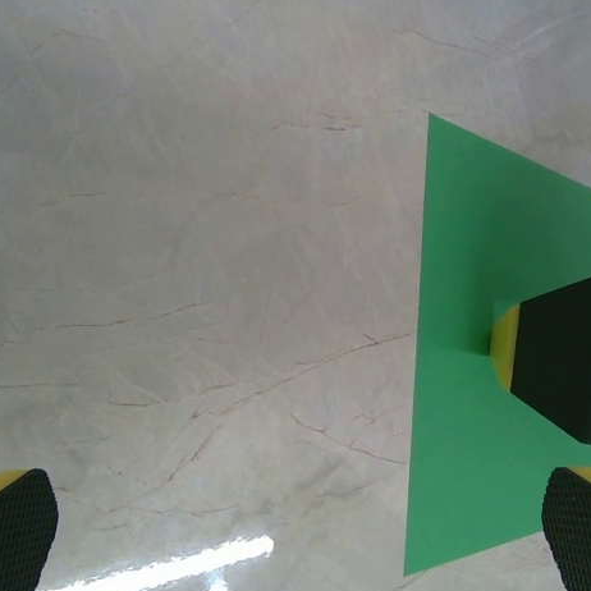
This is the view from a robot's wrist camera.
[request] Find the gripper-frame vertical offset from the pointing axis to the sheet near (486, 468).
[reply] Down by 98 mm
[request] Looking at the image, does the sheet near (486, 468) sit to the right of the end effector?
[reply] Yes
